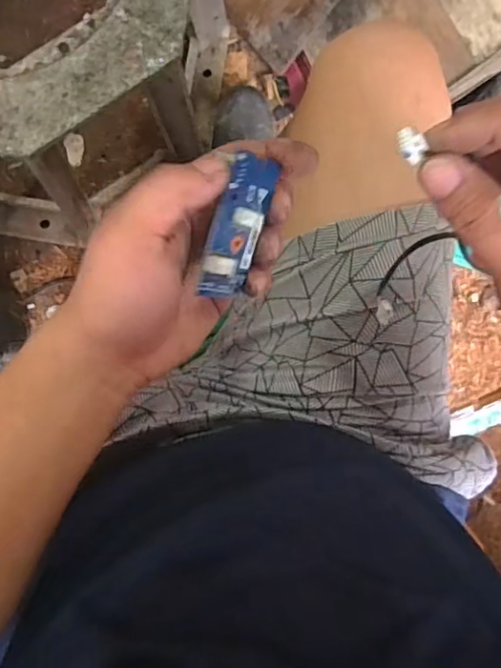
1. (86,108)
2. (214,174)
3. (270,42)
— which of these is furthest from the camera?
(270,42)

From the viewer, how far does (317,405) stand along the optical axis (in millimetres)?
414

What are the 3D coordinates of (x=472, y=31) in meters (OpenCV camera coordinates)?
(0.263, -0.358, 0.650)

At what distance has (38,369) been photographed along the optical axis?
0.244m

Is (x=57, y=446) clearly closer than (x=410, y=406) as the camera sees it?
Yes

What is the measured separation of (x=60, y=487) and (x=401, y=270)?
10.06 inches

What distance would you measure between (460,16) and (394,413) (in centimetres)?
51.4

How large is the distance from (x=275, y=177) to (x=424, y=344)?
20.2cm

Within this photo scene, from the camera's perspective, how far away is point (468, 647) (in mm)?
240

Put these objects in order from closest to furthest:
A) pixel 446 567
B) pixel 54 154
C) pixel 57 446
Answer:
1. pixel 57 446
2. pixel 446 567
3. pixel 54 154

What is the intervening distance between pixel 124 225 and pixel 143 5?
0.359 meters

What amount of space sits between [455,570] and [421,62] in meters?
0.317

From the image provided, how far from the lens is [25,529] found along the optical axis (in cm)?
27.6

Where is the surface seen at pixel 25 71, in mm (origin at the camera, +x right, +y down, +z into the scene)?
(-194, -227, 461)

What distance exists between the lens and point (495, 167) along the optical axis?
0.793 ft

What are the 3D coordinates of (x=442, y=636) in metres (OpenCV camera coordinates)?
(0.078, 0.123, 0.246)

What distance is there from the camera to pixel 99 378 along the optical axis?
0.837 feet

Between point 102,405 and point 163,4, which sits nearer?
point 102,405

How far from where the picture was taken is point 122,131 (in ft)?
2.676

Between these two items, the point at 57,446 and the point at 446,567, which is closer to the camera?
the point at 57,446

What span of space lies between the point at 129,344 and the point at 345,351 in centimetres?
19.6

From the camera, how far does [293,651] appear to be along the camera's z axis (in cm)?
23.8

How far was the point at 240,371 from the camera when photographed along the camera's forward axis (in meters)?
0.458
